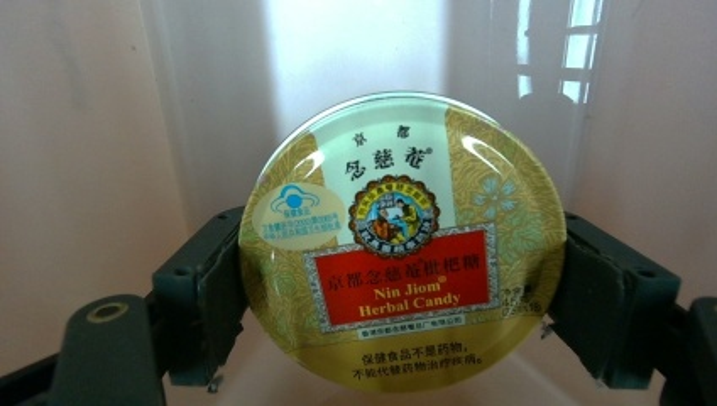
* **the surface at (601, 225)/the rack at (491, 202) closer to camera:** can't see any rack
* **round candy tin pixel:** (403, 242)
